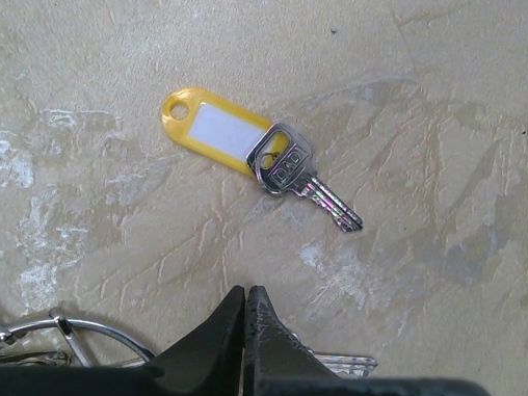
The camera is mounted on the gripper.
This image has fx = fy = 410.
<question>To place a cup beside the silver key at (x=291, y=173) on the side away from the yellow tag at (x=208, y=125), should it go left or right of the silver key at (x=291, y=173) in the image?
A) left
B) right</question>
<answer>B</answer>
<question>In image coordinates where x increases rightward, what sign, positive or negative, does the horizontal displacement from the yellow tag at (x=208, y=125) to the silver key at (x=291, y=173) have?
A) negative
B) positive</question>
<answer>B</answer>
